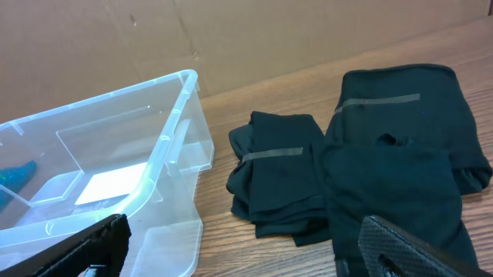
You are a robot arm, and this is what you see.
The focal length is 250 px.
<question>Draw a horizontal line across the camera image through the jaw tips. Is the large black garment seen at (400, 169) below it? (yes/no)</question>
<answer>No.</answer>
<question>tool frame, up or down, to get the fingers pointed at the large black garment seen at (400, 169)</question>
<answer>Shift down.</answer>
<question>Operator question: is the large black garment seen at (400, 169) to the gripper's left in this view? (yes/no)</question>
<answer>No</answer>
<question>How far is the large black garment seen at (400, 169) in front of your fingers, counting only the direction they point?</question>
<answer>Estimated 4.8 in.</answer>
